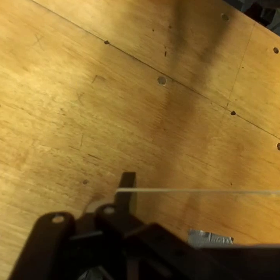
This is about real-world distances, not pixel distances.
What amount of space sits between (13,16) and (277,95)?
0.30 metres

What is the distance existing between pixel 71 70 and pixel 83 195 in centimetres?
11.7

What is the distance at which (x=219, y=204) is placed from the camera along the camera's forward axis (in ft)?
0.93

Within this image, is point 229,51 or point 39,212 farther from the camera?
point 229,51

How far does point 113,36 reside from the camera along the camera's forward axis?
0.978 ft

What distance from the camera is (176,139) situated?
11.34 inches

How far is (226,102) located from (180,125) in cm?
6.6

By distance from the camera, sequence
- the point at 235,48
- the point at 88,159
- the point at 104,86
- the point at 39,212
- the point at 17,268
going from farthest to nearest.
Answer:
the point at 235,48 > the point at 104,86 > the point at 88,159 > the point at 39,212 > the point at 17,268

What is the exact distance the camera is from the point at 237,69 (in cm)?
33.2

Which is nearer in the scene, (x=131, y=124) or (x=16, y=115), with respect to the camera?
(x=16, y=115)

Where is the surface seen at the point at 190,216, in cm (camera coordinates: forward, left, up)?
(27.2, -4.9, -7.4)

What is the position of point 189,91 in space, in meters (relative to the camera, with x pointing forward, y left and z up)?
(0.306, -0.054, 0.052)

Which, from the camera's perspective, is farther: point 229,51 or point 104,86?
point 229,51

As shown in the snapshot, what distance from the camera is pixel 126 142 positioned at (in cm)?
27.3

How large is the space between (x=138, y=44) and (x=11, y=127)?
0.15m

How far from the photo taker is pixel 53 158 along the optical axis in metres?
0.25

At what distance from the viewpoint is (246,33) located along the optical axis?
1.152 ft

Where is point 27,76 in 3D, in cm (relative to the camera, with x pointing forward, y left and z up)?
(26.4, 10.0, 5.7)

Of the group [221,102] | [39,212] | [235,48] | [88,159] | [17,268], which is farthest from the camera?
[235,48]

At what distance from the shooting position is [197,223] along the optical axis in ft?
0.89

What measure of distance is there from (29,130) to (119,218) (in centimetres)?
17.2

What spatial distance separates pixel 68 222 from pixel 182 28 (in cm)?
28.1

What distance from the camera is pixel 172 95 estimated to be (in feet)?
0.98
